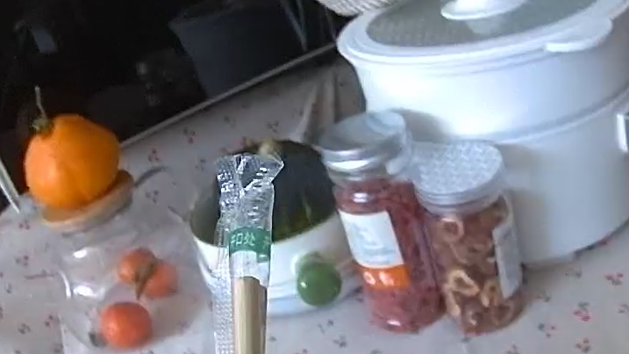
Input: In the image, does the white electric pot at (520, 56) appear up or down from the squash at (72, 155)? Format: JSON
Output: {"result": "up"}
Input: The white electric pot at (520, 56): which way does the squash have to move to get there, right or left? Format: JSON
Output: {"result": "right"}
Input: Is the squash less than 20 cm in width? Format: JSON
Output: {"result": true}
